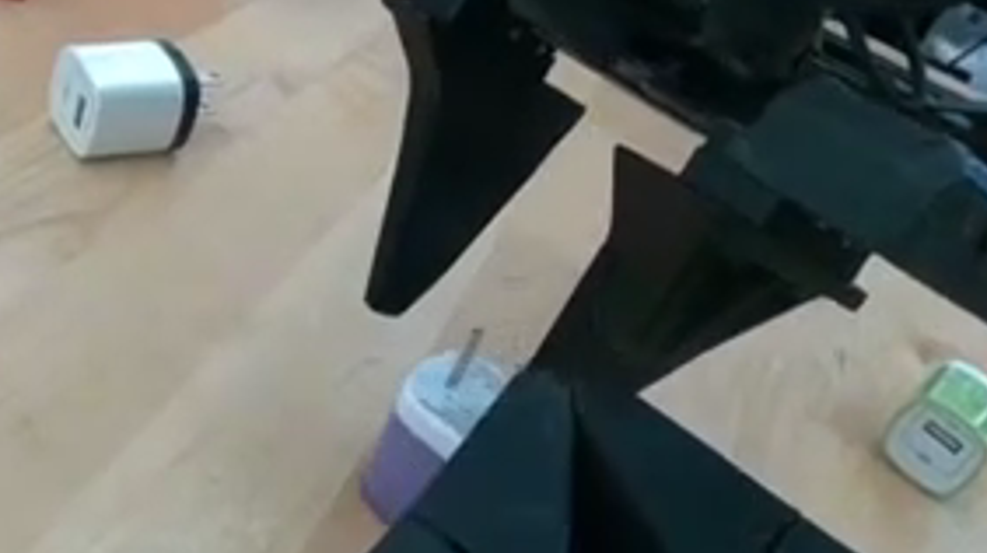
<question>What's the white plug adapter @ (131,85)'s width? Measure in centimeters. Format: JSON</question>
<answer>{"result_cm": 4.4}</answer>
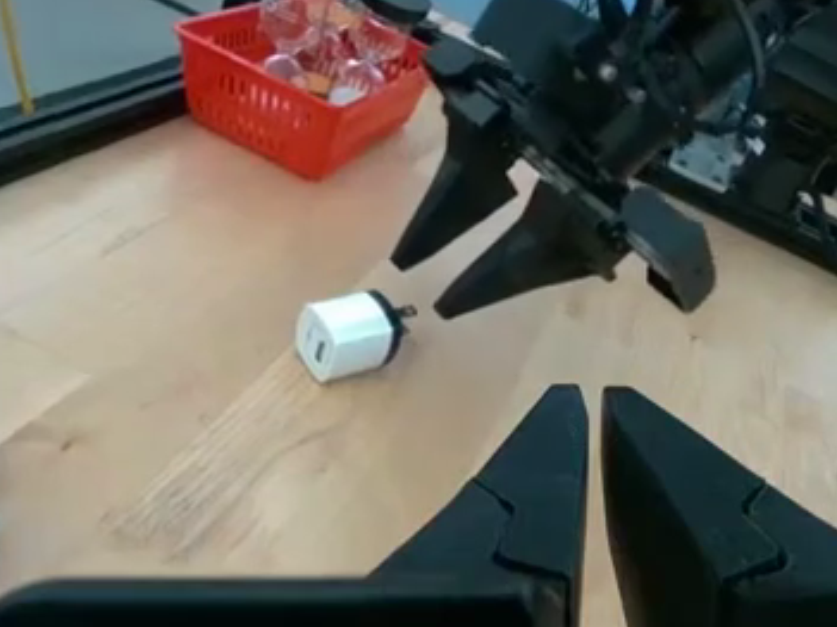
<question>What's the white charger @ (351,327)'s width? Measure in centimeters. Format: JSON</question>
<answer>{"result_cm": 3.2}</answer>
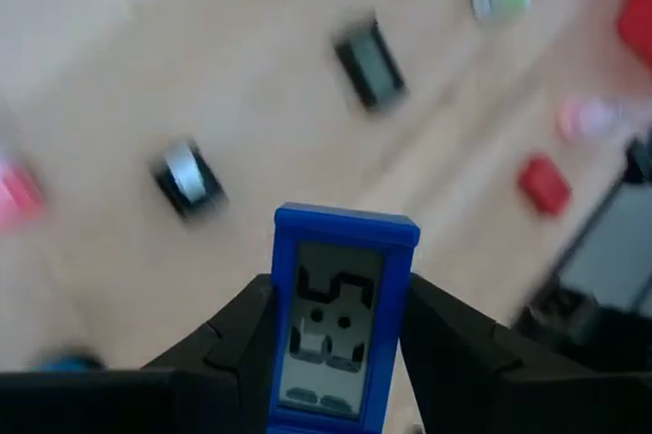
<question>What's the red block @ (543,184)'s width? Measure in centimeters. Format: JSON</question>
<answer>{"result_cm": 3.7}</answer>
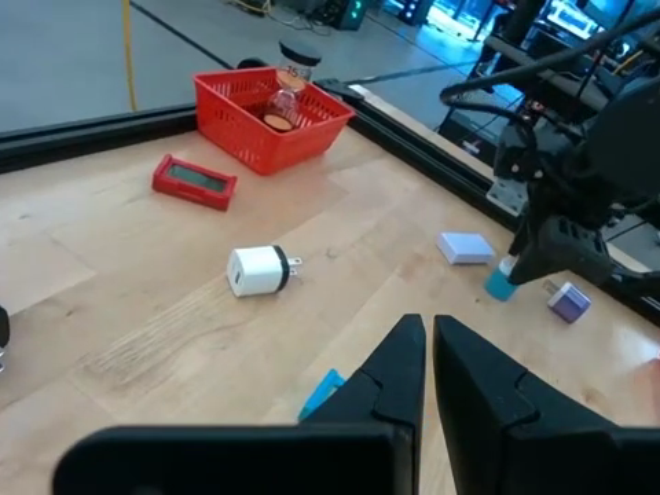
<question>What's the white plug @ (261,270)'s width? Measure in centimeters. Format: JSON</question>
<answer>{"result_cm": 4.6}</answer>
